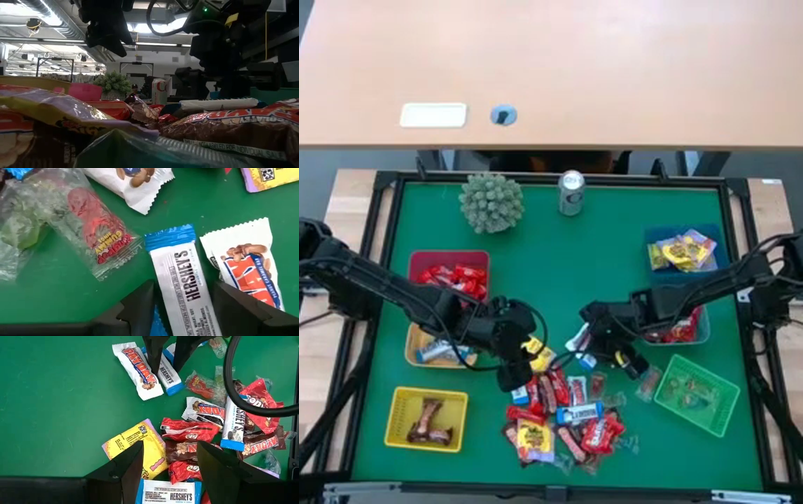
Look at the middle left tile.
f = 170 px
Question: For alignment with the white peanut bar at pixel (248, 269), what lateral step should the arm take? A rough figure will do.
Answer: My estimate is 4 centimeters to the right.

